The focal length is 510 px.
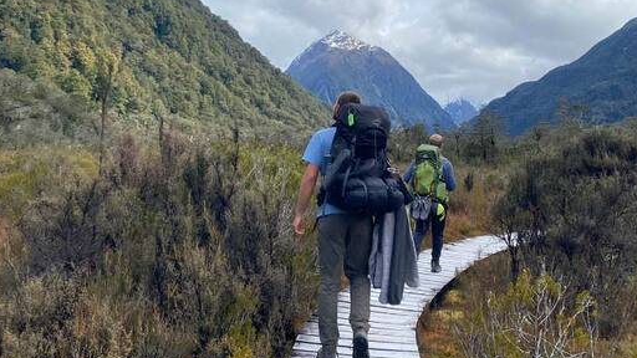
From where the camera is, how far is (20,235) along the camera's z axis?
4519 millimetres

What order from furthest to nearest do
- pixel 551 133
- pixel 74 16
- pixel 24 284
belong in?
pixel 74 16 > pixel 551 133 > pixel 24 284

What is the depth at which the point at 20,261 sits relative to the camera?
4.05 metres

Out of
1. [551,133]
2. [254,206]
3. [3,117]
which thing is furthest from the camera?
[551,133]

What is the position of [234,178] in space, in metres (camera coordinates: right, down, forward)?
(-0.85, -0.01, 5.20)

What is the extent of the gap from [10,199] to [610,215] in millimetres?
7332

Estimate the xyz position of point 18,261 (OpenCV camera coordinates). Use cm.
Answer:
(-240, 66, 404)

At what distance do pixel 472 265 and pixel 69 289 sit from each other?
5494 millimetres

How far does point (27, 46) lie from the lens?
56.8m

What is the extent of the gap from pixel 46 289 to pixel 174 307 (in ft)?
2.73

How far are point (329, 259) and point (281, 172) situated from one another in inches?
106

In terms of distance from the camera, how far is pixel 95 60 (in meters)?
65.7

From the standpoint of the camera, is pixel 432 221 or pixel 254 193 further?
pixel 432 221

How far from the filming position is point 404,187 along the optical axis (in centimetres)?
375

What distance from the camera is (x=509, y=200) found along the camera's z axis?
20.8ft

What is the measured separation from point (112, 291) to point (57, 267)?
0.70 metres

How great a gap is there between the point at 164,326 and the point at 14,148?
10.9 m

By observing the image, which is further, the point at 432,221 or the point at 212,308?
the point at 432,221

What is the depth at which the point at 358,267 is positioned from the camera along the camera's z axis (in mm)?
3691

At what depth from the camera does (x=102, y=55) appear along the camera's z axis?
68627 millimetres

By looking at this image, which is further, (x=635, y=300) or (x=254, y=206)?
(x=635, y=300)

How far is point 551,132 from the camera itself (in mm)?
27694

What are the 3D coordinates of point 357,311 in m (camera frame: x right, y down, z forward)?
(0.28, 0.95, 3.69)
